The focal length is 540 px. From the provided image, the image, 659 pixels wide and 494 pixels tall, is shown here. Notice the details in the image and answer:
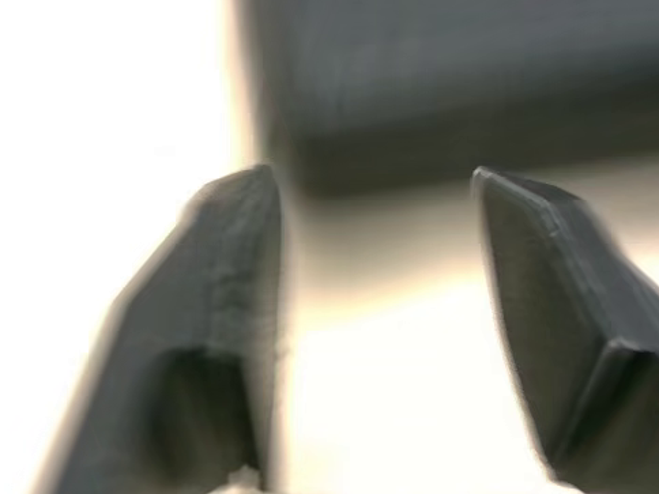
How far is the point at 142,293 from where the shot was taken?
0.063 m

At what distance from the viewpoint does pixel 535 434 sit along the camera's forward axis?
77 millimetres

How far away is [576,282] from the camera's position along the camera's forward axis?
0.199 feet

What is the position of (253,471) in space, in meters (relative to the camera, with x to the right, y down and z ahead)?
(-0.010, 0.028, 0.069)

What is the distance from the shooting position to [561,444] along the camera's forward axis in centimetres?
6.7

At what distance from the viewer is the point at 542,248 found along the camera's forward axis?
6.8 centimetres

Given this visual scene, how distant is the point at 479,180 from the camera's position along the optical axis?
0.095 meters

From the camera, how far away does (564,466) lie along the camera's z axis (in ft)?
0.226

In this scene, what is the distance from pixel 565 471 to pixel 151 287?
5.7 cm

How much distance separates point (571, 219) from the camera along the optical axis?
68 mm

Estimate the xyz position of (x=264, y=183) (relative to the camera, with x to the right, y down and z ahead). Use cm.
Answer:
(-1.0, -1.0, 8.2)

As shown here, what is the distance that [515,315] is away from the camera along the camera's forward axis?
7.9cm

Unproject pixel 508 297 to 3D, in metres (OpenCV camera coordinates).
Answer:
(0.028, 0.008, 0.082)
